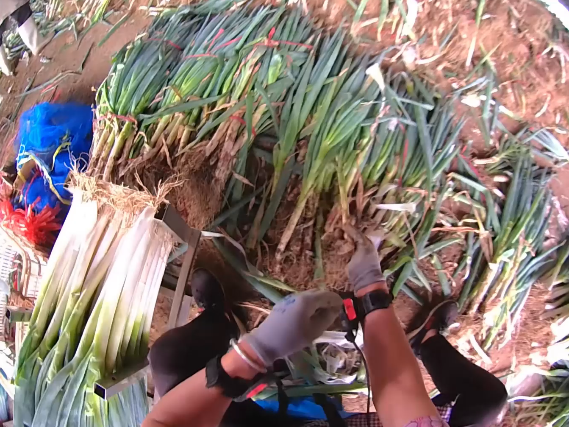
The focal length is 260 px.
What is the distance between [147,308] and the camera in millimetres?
474

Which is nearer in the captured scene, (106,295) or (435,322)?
(106,295)

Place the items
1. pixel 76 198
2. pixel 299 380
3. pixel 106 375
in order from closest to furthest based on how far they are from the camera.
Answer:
pixel 106 375 < pixel 76 198 < pixel 299 380

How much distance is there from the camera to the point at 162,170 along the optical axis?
715mm

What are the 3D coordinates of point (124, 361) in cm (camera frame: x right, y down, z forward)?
(-31.5, 28.8, 37.4)

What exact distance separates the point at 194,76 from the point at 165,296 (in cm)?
71.6

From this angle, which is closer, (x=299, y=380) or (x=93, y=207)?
(x=93, y=207)

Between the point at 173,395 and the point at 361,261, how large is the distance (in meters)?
0.372

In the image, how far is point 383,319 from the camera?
377mm

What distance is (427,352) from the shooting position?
1.766 feet

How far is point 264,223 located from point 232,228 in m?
0.097

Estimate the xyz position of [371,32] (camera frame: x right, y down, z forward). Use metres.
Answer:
(0.428, -0.921, 1.034)

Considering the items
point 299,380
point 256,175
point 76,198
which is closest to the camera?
point 76,198

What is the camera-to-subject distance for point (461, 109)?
938 millimetres

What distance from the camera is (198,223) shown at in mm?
710

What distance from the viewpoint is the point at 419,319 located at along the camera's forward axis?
2.261ft

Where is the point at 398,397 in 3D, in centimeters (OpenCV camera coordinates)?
(13.9, 24.0, 24.8)

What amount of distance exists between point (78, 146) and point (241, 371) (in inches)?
35.66

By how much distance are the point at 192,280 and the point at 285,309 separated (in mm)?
468

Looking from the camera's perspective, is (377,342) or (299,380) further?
(299,380)

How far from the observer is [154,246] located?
46.7cm

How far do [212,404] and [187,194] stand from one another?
1.917 feet

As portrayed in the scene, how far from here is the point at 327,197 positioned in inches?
29.99
